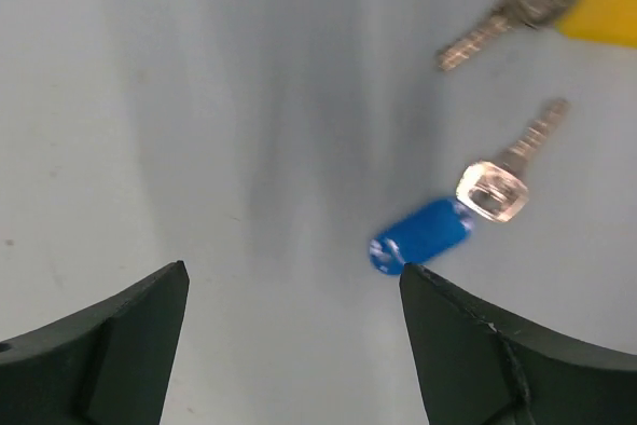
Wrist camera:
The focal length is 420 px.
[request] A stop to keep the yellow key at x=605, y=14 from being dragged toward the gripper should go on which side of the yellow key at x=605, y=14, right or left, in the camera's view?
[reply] left
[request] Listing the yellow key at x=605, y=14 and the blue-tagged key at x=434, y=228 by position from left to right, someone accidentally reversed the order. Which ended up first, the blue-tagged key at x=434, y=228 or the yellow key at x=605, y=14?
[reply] the yellow key
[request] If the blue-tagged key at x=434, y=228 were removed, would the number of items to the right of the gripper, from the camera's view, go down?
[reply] yes
